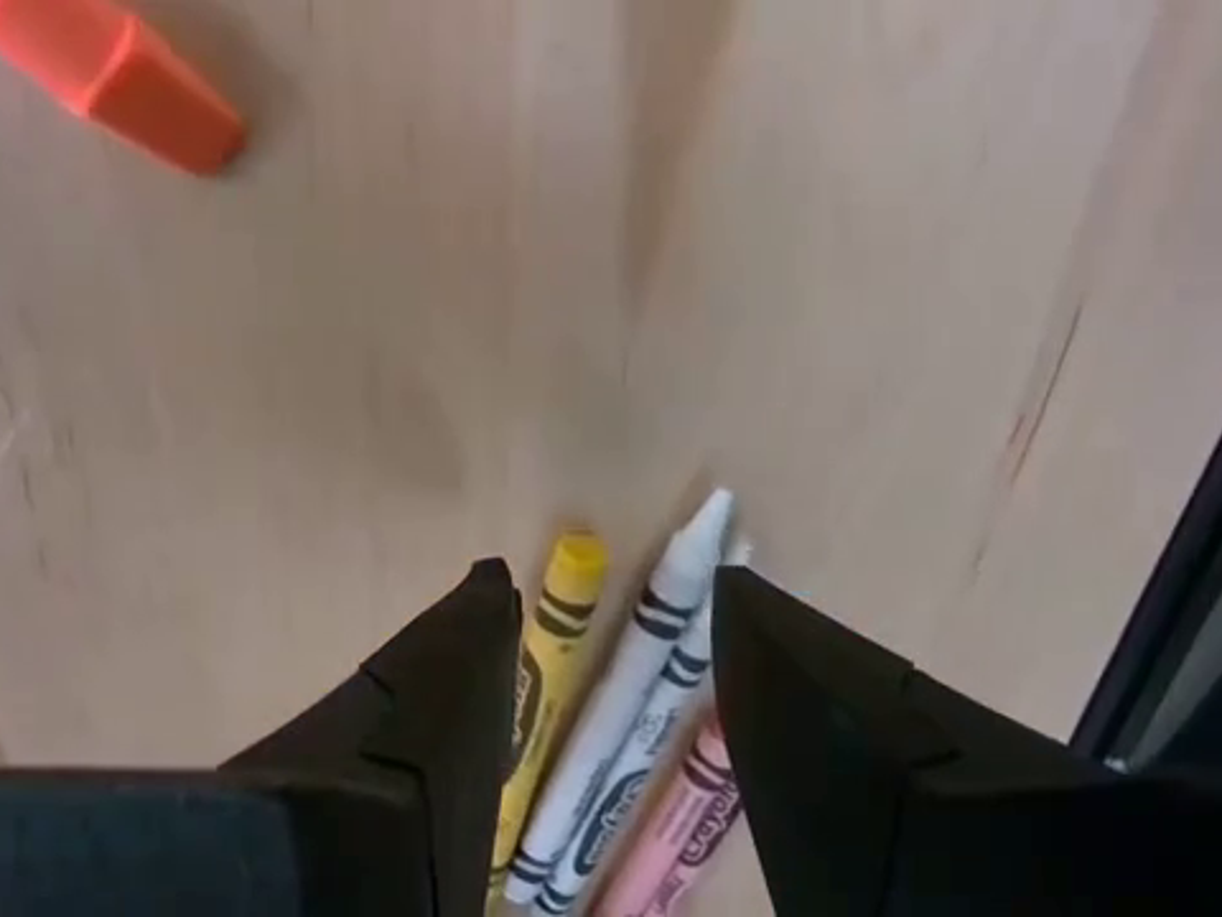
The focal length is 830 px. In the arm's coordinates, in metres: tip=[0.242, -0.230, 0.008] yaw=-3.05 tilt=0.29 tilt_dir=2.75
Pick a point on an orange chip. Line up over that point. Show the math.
Orange chip: pixel (105, 75)
Where the gripper would land: (577, 526)
Error right in the picture ≈ -0.051 m
Error up in the picture ≈ 0.065 m
Picture right, in the arm's axes = (cos(yaw), sin(yaw)) = (cos(-3.05), sin(-3.05)) = (-0.996, -0.091)
Picture up, in the arm's axes = (-sin(yaw), cos(yaw)) = (0.091, -0.996)
Move = error right · picture right + error up · picture up = -0.051 · (-0.996, -0.091) + 0.065 · (0.091, -0.996) = (0.057, -0.060) m
Goal = tip + move = (0.242, -0.230) + (0.057, -0.060) = (0.299, -0.290) m
Distance to move = √(0.057² + (-0.060)²) = 0.083 m
Already lined up (within 0.02 m)? 0.083 ≥ 0.02, so no
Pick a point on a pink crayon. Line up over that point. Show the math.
Pink crayon: pixel (678, 834)
Where the gripper would land: (577, 526)
Error right in the picture ≈ 0.023 m
Error up in the picture ≈ -0.079 m
Picture right, in the arm's axes = (cos(yaw), sin(yaw)) = (cos(-3.05), sin(-3.05)) = (-0.996, -0.091)
Picture up, in the arm's axes = (-sin(yaw), cos(yaw)) = (0.091, -0.996)
Move = error right · picture right + error up · picture up = 0.023 · (-0.996, -0.091) + (-0.079) · (0.091, -0.996) = (-0.030, 0.077) m
Goal = tip + move = (0.242, -0.230) + (-0.030, 0.077) = (0.212, -0.153) m
Distance to move = √((-0.030)² + 0.077²) = 0.083 m
Already lined up (within 0.02 m)? 0.083 ≥ 0.02, so no
